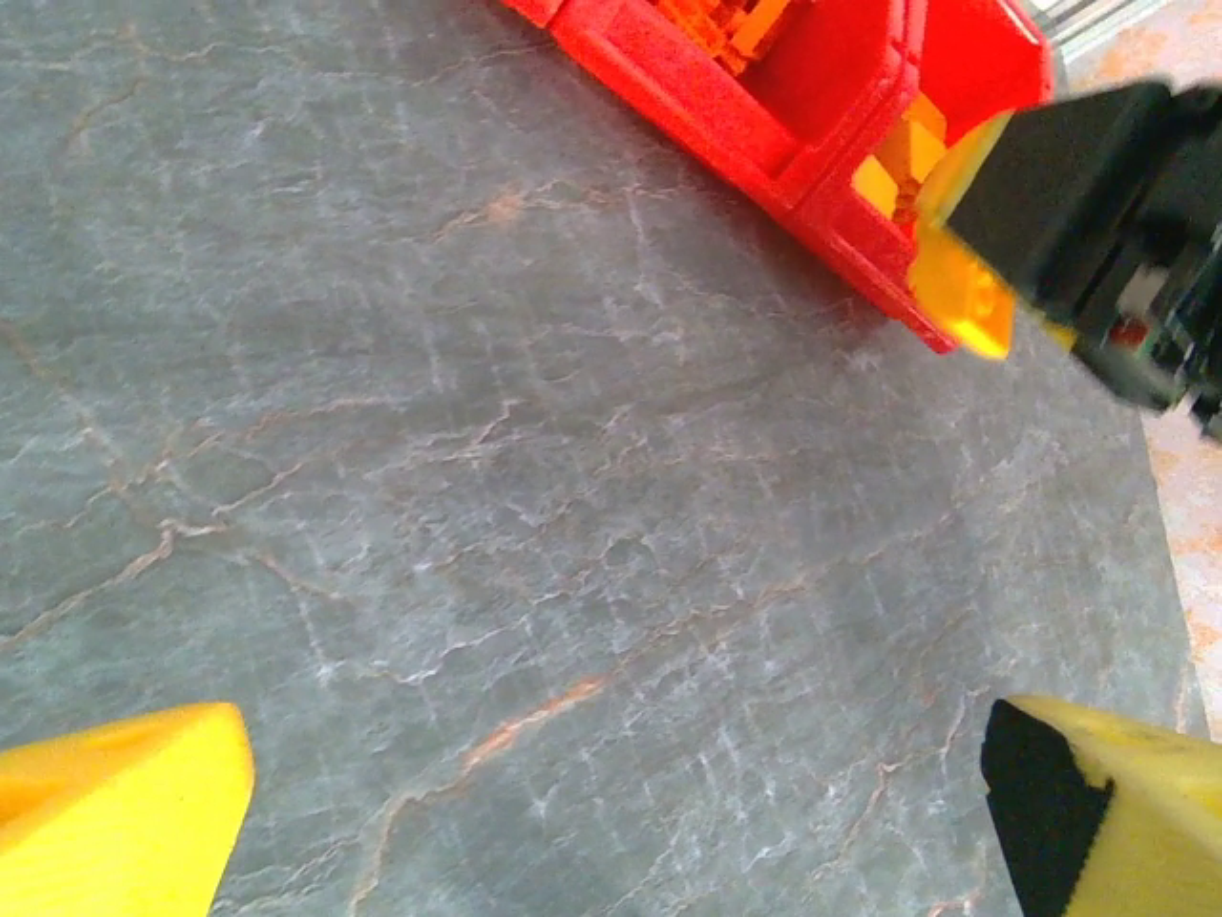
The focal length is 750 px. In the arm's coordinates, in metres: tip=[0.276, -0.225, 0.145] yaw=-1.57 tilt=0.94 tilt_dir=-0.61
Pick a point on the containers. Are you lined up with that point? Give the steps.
Containers: at (724, 134)
Where the gripper would land if it went straight down: (305, 704)
Offset right in the picture ≈ 0.127 m
Offset up in the picture ≈ 0.208 m
Picture right, in the arm's axes = (cos(yaw), sin(yaw)) = (cos(-1.57), sin(-1.57)) = (0.001, -1.000)
Picture up, in the arm's axes = (-sin(yaw), cos(yaw)) = (1.000, 0.001)
Move = offset right × picture right + offset up × picture up = 0.127 × (0.001, -1.000) + 0.208 × (1.000, 0.001) = (0.208, -0.127) m
Goal = tip + move = (0.276, -0.225) + (0.208, -0.127) = (0.484, -0.352) m
Distance to move = √(0.208² + (-0.127)²) = 0.244 m
Lined up (within 0.02 m)? 0.244 ≥ 0.02, so no
